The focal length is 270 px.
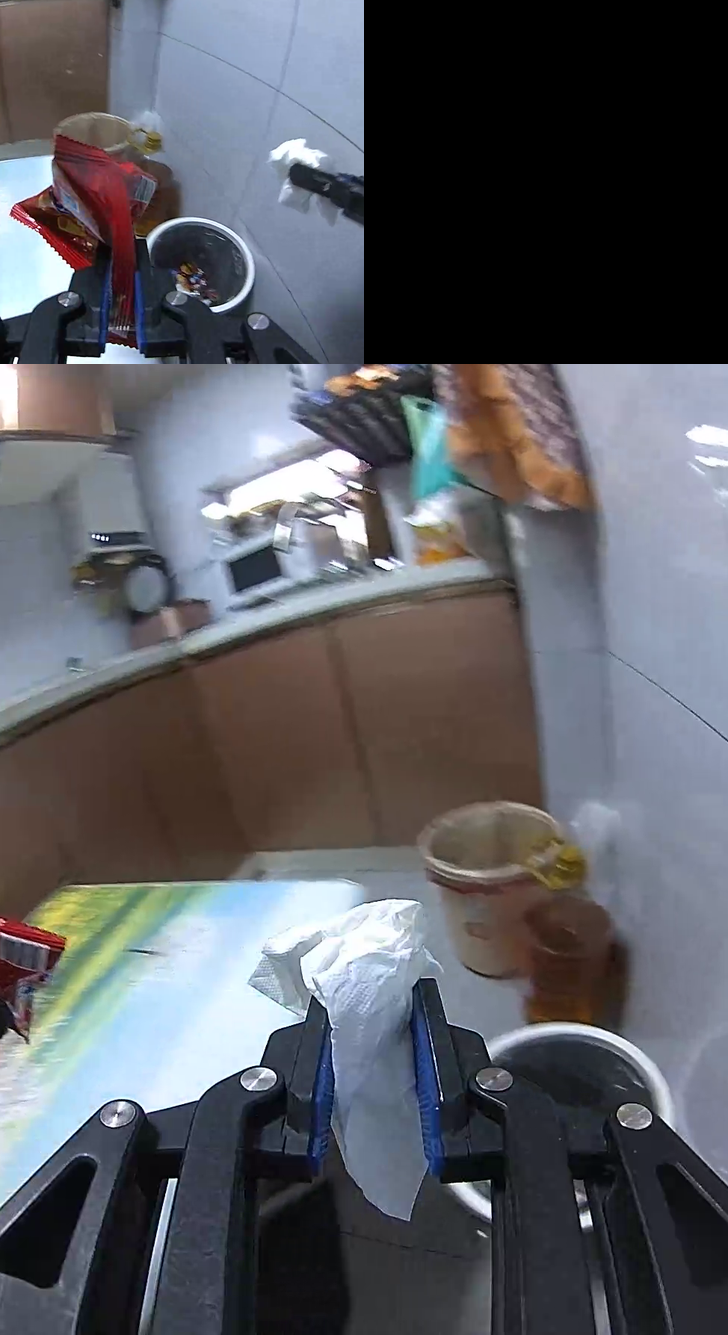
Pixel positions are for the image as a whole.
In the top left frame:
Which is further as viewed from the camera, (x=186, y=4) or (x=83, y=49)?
(x=83, y=49)

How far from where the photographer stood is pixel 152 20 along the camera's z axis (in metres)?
0.817

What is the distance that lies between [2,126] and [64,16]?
1.803ft

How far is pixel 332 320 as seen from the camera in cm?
38.0

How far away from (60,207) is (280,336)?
0.100 m

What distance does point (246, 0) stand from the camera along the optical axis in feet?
1.512

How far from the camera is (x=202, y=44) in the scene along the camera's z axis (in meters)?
0.647

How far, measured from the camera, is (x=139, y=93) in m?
0.982

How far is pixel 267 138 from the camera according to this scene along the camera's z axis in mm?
509

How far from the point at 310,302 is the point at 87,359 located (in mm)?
413

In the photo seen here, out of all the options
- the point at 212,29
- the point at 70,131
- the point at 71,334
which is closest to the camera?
the point at 71,334

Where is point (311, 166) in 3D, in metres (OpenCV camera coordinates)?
(0.109, -0.012, 0.205)

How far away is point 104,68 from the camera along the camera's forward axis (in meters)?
1.026

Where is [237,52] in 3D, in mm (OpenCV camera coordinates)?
(134, -279, 537)

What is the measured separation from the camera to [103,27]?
90.6 cm

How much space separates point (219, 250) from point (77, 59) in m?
0.889

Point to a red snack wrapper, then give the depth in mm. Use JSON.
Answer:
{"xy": [98, 205], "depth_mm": 97}

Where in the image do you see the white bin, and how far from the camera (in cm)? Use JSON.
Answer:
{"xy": [246, 275], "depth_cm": 55.0}

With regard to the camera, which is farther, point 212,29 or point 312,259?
point 212,29
